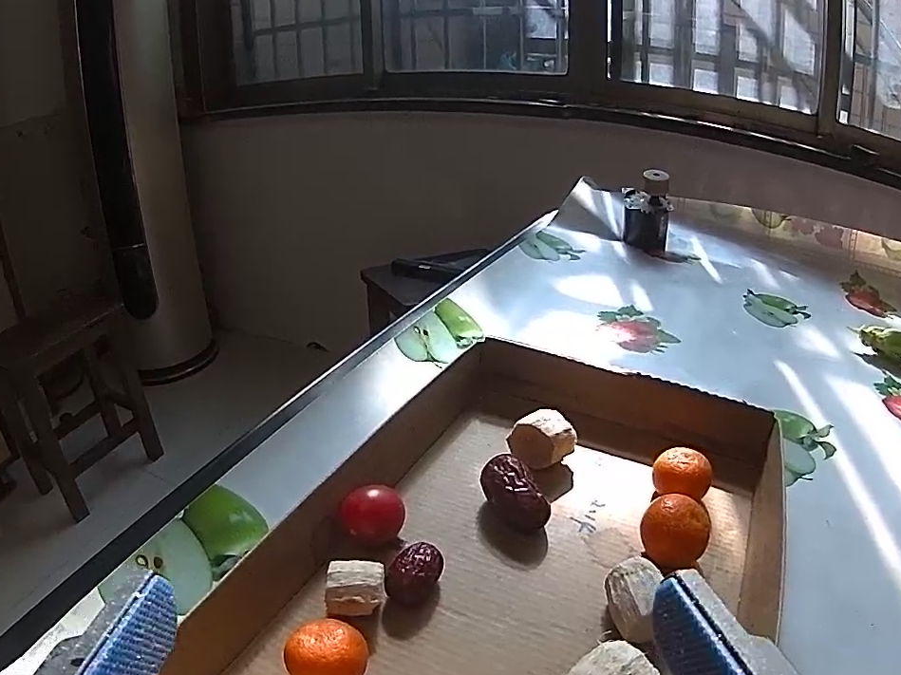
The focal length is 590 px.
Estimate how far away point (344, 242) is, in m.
1.704
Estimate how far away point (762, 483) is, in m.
0.288
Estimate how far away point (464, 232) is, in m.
1.507
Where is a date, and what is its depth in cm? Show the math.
Pixel: (520, 503)
Edge pixels: (492, 459), (536, 530)
Size in the image = √((536 − 492)² + (530 − 459)²) = 84 px
Actual size ≈ 4.2 cm
Distance = focal length × actual size / size in the image = 590 × 4.2 / 84 = 29.5 cm
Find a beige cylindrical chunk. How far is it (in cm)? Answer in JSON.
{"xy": [541, 439], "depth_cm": 31.1}
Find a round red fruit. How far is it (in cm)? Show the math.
Pixel: (372, 512)
Edge pixels: (339, 515), (405, 515)
Size in the image = 405 − 339 = 66 px
Actual size ≈ 3.1 cm
Distance = focal length × actual size / size in the image = 590 × 3.1 / 66 = 27.7 cm
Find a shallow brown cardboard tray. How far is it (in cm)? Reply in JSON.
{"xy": [515, 615], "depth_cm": 24.2}
